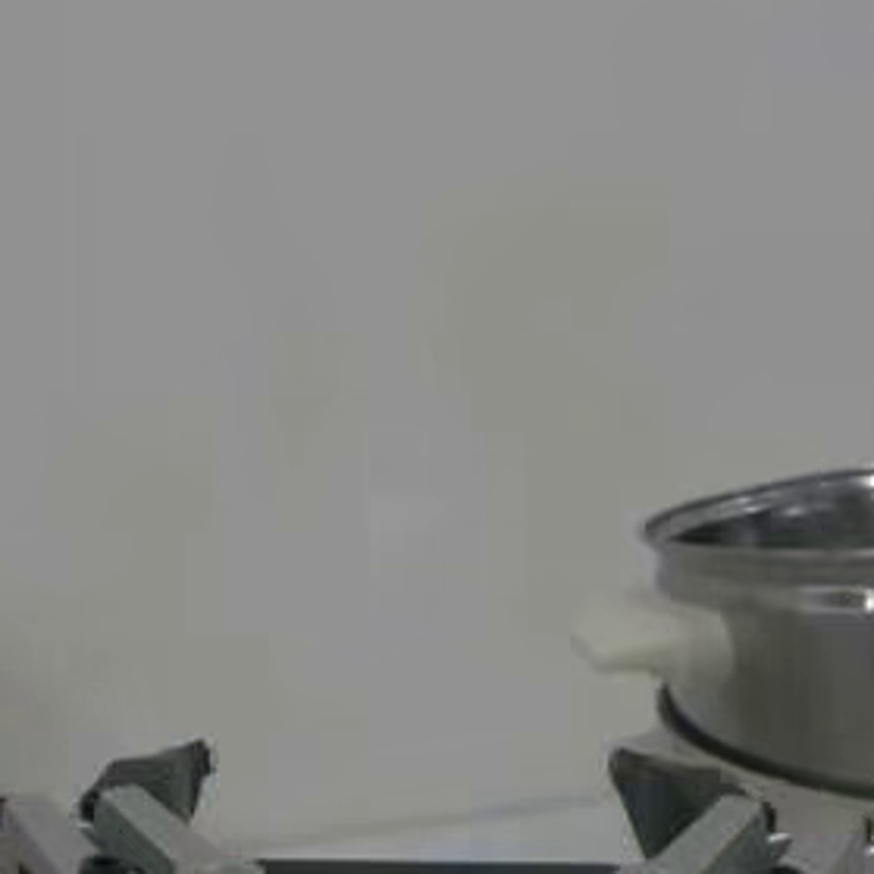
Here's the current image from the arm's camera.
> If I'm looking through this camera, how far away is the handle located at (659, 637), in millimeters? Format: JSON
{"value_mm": 354}
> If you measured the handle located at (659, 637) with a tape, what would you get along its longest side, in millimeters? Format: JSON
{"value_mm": 58}
